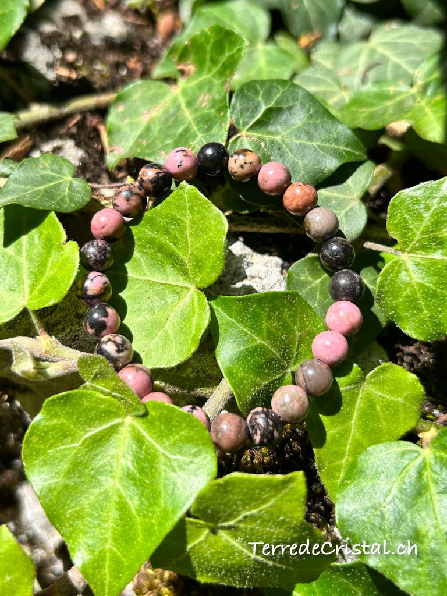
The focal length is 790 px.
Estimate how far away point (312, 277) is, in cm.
18.8
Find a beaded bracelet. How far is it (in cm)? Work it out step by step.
Pixel: (315, 228)
Endpoints: (135, 183), (317, 395)
Size in the image = √((317 − 135)² + (395 − 183)²) = 279 px
Actual size ≈ 6.3 cm
Distance from the camera = focal length × actual size ÷ size in the image = 790 × 6.3 ÷ 279 = 17.8 cm
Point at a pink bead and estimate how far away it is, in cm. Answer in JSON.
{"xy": [330, 347], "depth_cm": 17.1}
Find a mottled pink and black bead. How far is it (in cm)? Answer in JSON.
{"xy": [264, 426], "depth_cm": 16.4}
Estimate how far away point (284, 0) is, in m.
0.239
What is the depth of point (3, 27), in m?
0.213
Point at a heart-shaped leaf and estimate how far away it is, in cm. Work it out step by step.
Pixel: (169, 275)
Endpoints: (151, 366), (188, 184)
Size in the image = √((188 − 151)² + (366 − 184)²) = 186 px
Actual size ≈ 4.2 cm
Distance from the camera = focal length × actual size ÷ size in the image = 790 × 4.2 ÷ 186 = 17.8 cm
